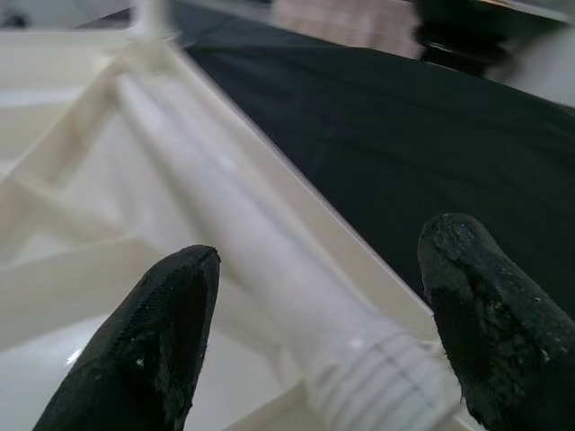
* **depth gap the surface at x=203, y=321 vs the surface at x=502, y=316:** 0.025 m
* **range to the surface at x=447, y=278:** 0.079 m
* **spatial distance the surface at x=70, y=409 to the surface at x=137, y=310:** 0.018 m
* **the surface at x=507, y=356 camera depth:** 0.063 m
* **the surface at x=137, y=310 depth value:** 0.068 m
